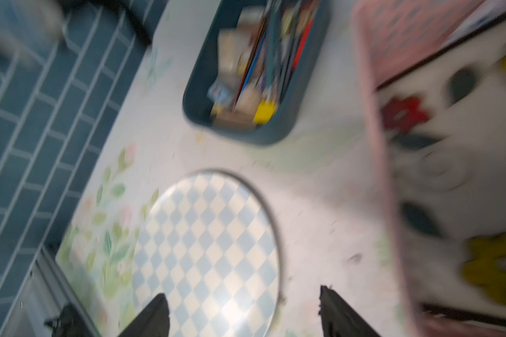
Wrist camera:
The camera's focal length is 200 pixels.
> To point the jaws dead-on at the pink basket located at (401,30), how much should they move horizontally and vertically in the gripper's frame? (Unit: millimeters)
Right 167 millimeters and up 130 millimeters
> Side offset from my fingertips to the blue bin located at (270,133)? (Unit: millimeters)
Right 36 millimeters
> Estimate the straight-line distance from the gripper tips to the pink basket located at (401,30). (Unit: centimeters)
28.8 centimeters
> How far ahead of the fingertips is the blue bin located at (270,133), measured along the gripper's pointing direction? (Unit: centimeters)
19.0 centimeters
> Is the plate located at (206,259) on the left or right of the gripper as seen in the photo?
Left
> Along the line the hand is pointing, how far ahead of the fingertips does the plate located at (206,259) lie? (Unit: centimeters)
15.2 centimeters
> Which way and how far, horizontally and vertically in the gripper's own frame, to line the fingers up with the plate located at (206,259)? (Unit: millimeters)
Left 51 millimeters and down 132 millimeters
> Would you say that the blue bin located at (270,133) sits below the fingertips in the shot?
No
